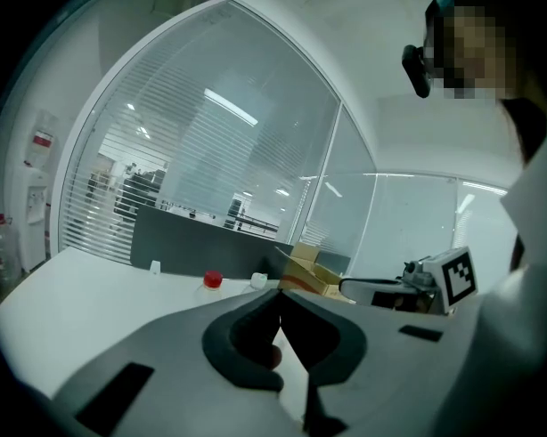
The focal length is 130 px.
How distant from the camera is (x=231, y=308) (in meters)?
0.070

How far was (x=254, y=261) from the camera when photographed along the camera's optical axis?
68.5 cm

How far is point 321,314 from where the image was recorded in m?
0.064

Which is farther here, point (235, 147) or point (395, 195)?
point (395, 195)

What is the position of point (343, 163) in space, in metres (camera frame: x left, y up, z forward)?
(-0.634, 0.509, 1.089)

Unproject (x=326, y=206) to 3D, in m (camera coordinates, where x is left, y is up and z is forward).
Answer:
(-0.426, 0.102, 1.030)

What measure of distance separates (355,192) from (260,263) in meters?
1.247

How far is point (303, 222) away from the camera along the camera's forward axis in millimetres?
907

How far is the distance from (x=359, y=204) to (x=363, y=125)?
37.65 inches

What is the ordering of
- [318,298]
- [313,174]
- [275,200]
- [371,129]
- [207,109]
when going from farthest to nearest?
[371,129], [313,174], [275,200], [207,109], [318,298]

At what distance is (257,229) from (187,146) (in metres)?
0.531

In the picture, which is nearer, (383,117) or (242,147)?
(242,147)

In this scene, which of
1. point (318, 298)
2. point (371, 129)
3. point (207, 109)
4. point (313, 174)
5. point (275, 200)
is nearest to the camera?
point (318, 298)

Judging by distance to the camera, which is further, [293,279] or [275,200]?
[275,200]

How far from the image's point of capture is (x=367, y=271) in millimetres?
1457

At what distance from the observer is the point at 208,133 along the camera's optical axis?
19.81 inches

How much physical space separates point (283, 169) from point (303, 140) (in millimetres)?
268

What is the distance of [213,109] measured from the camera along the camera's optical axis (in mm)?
479

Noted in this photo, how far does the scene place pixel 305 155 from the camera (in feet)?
2.739

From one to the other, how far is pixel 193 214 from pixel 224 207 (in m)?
0.142

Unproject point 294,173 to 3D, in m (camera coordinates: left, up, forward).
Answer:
(-0.131, 0.282, 0.817)

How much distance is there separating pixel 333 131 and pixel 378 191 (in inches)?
50.37

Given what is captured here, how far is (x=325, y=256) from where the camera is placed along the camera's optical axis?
43.17 inches
